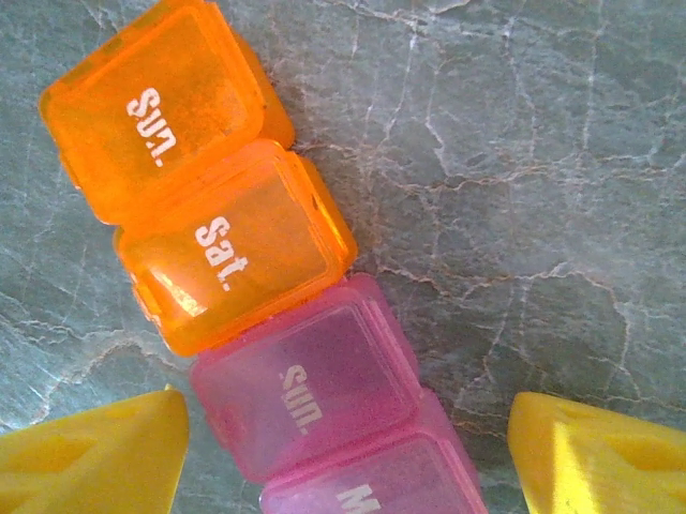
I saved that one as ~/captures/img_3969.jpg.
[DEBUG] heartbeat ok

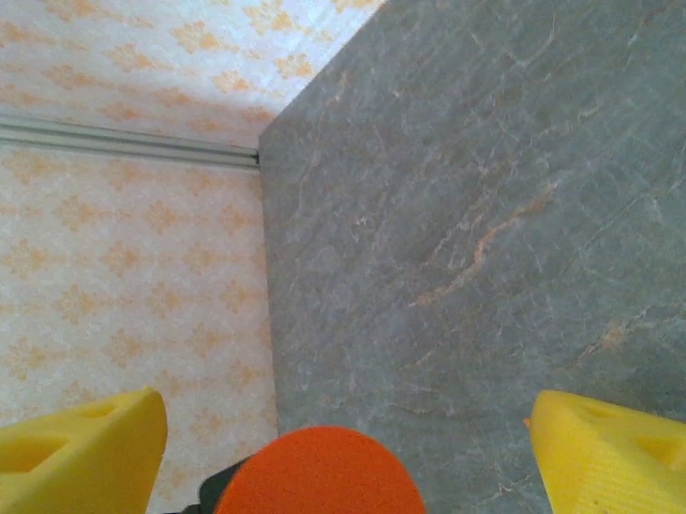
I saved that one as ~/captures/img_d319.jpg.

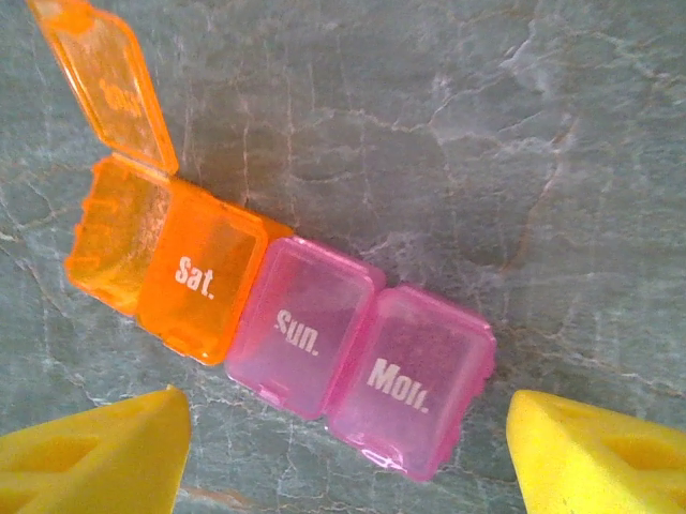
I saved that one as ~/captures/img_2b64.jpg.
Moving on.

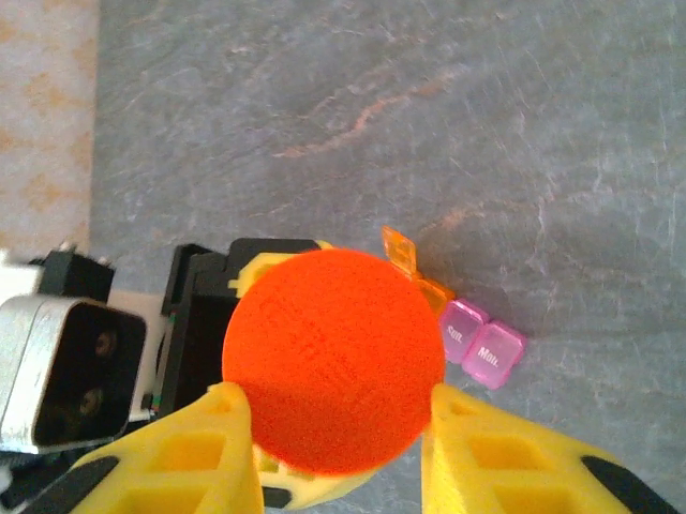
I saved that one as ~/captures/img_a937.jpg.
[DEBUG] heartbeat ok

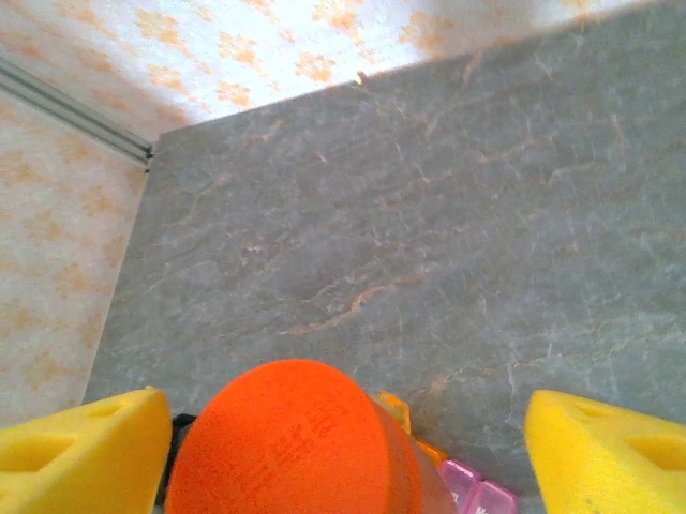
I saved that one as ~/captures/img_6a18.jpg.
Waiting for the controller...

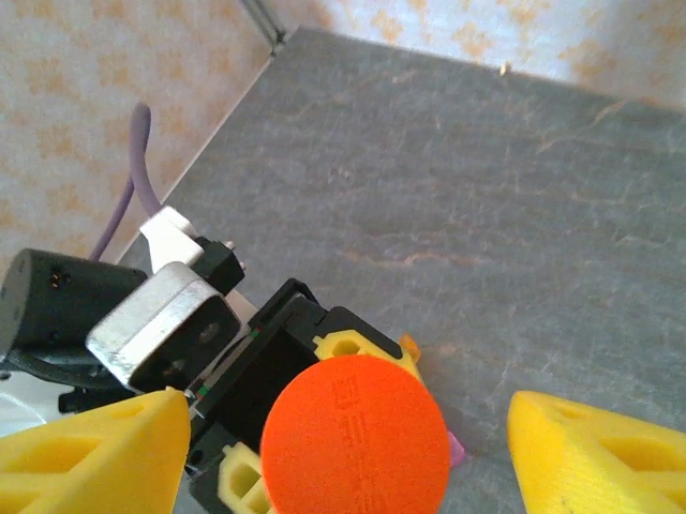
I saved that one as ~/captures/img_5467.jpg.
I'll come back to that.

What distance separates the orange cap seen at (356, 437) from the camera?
106 mm
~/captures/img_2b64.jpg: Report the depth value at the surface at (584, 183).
102 mm
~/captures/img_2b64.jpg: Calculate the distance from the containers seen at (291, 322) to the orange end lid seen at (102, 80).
69 mm
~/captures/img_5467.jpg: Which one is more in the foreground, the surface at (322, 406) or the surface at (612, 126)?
the surface at (322, 406)
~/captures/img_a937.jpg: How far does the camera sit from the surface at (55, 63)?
605 mm
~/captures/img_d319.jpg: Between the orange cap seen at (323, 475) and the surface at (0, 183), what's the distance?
726 mm
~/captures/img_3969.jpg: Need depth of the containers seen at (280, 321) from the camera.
76 mm
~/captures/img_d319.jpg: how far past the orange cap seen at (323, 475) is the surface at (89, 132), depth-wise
557 mm
